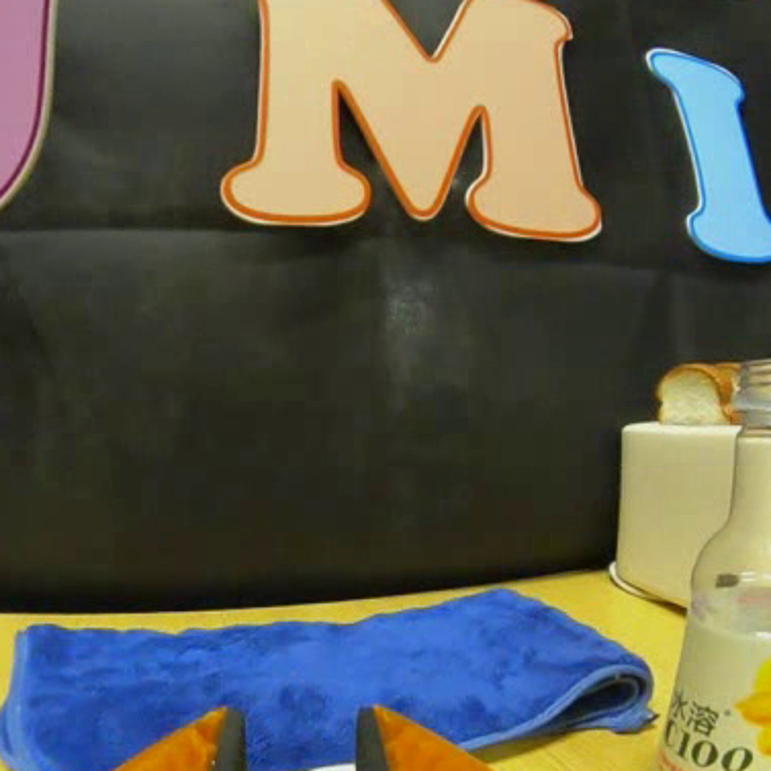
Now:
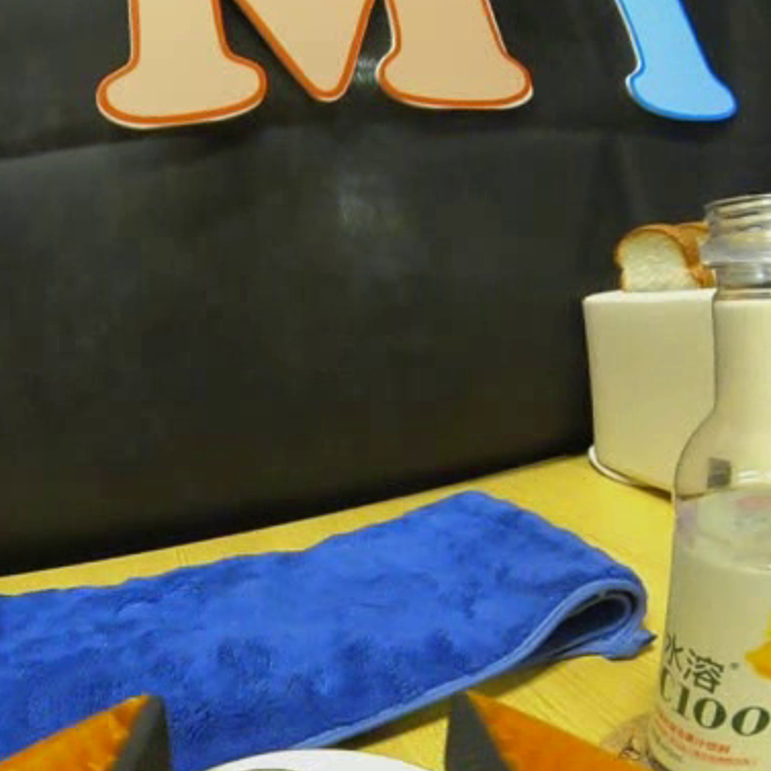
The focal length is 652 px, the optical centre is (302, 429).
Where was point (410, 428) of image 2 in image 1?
[450, 525]
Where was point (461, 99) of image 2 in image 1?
[537, 229]
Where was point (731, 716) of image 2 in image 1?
[721, 756]
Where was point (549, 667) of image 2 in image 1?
[564, 735]
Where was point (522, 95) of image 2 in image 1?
[591, 229]
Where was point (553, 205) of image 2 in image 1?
[605, 336]
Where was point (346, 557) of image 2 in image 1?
[390, 632]
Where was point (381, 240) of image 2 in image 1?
[452, 355]
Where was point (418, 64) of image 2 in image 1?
[504, 191]
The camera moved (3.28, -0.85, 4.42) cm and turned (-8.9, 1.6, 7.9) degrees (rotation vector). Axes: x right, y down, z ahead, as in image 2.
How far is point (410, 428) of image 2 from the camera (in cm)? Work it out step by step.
Same point in image 1: (450, 525)
Lens distortion: too large to triangulate
Depth ≈ 50.4 cm
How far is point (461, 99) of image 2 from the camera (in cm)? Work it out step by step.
Same point in image 1: (537, 229)
Lens distortion: too large to triangulate
Depth ≈ 43.3 cm
